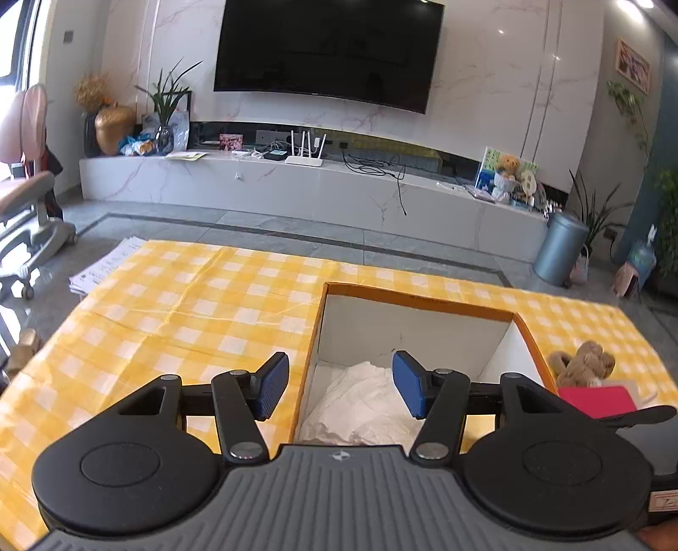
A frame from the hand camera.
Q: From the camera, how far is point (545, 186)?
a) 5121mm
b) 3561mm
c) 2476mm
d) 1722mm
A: d
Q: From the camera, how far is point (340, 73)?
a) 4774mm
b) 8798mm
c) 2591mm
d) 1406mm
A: d
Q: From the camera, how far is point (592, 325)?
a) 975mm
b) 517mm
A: b
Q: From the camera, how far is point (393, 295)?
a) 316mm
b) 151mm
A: a
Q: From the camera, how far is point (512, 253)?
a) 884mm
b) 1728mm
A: b
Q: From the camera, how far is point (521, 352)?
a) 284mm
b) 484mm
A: a
